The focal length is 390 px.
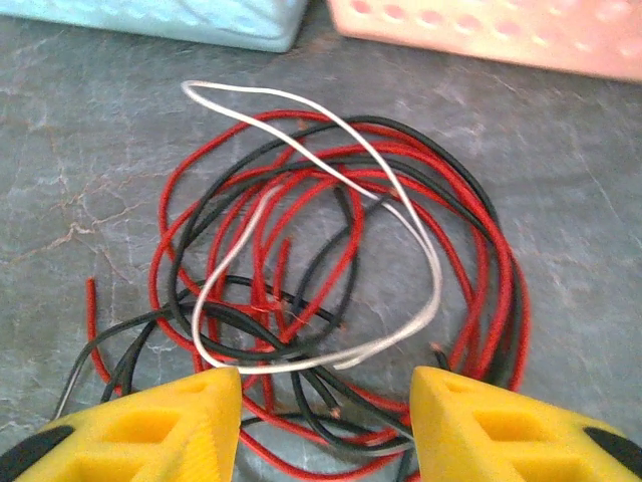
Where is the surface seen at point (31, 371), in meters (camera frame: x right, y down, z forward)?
(-0.134, 0.061, 0.178)

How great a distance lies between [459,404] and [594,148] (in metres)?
0.136

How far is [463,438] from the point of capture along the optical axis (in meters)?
0.061

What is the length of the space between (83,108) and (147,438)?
195mm

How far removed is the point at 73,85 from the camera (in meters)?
0.210

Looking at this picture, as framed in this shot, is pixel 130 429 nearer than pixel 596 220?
Yes

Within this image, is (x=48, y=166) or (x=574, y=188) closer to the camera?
(x=574, y=188)

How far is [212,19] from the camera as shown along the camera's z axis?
0.174 m

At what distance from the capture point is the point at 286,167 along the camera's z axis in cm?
16.4

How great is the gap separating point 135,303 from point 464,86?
17.5 centimetres

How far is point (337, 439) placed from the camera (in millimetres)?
135

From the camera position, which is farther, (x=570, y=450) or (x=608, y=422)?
(x=608, y=422)

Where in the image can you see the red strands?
[478,270]

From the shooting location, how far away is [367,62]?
182 mm

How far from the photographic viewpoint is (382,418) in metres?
0.133

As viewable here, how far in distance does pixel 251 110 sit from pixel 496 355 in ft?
0.488

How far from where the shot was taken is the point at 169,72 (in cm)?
20.1

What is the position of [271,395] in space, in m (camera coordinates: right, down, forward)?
(-0.021, 0.062, 0.154)
